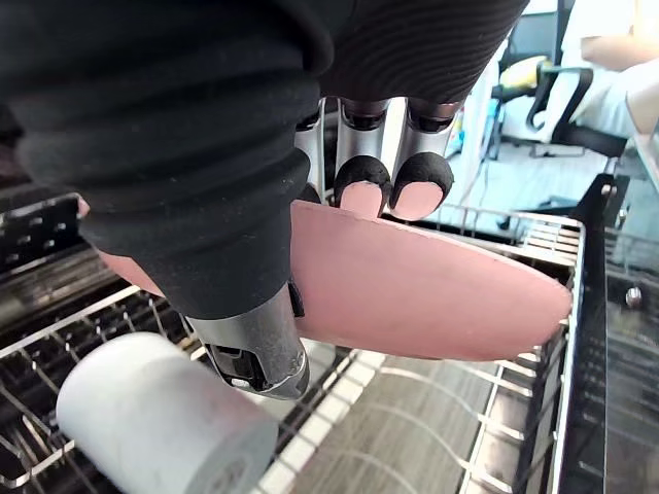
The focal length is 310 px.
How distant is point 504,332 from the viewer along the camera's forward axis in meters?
0.094

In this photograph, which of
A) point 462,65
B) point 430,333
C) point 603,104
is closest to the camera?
point 462,65

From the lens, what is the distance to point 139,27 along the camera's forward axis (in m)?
0.034

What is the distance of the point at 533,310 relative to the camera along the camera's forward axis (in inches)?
3.66

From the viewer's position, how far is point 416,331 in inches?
3.70

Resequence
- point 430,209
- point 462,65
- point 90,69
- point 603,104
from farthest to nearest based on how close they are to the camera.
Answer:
point 603,104 → point 430,209 → point 462,65 → point 90,69

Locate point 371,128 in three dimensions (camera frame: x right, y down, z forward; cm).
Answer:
(2.2, -5.6, 13.2)

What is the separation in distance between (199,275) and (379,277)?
5.0cm

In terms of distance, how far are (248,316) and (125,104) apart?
0.141ft

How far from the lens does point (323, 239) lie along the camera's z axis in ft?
0.291

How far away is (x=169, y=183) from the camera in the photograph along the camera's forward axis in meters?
0.044

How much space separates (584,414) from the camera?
0.192 m

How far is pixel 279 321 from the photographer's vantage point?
7.4 centimetres

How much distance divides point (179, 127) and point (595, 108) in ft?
4.687

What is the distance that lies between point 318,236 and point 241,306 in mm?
34

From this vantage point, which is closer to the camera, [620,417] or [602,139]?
[620,417]

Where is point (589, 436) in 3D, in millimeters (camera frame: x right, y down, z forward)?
(160, 106, 183)

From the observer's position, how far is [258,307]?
0.066m

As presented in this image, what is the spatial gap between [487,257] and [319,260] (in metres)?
0.047

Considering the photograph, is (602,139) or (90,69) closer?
(90,69)

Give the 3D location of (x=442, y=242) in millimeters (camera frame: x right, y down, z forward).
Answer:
(34, -5, 86)

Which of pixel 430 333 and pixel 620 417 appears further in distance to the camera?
pixel 620 417

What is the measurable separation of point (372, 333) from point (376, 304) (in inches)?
0.43
